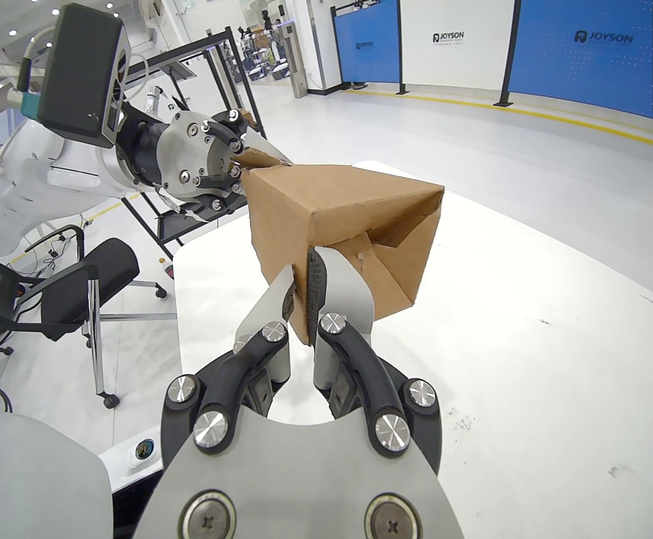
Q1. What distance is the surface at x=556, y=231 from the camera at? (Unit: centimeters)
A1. 107.0 centimeters.

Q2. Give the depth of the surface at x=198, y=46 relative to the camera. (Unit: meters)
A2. Depth: 1.031 meters.

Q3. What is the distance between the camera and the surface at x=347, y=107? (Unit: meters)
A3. Around 3.080 meters.

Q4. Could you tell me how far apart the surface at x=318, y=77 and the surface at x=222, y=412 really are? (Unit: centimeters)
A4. Close to 467.6 centimeters.

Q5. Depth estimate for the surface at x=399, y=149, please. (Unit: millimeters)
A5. 1978 millimeters, roughly.

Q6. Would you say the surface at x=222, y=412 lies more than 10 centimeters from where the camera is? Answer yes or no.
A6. No

